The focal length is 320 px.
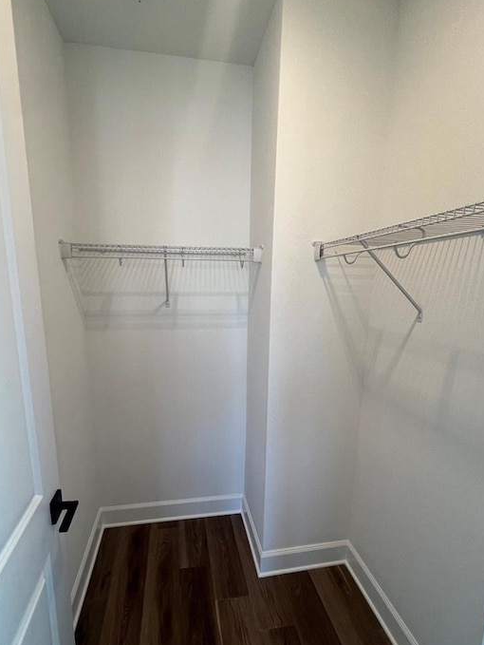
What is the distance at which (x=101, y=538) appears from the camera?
5.95 feet

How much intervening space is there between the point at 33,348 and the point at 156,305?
1.05m

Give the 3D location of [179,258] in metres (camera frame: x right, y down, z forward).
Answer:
(-0.35, -0.34, 1.80)

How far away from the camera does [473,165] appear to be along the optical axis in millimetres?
1091

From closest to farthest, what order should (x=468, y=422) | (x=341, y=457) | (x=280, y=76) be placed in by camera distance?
(x=468, y=422) → (x=280, y=76) → (x=341, y=457)

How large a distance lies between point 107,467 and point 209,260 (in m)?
1.38

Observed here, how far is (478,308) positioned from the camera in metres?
1.04

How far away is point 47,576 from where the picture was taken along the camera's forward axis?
0.79 m

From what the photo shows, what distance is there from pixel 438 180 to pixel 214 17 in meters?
1.19

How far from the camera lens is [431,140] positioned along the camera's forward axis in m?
1.26

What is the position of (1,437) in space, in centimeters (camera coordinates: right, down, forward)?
(-49, 23, 62)

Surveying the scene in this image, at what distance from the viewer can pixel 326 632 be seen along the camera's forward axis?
53.6 inches

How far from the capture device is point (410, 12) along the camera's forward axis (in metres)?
1.40

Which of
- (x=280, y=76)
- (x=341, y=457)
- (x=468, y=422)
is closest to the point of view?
(x=468, y=422)

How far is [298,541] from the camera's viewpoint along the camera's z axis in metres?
1.67

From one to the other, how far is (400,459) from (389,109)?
151 cm

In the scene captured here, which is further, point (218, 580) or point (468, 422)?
point (218, 580)

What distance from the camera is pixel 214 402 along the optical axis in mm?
1969

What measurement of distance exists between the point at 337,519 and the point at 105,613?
4.11 feet

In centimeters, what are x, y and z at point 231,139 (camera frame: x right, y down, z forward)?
(-6, -97, 182)

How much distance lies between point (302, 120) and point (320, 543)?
2.09 metres

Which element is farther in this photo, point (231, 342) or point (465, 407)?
point (231, 342)

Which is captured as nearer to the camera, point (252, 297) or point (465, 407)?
point (465, 407)
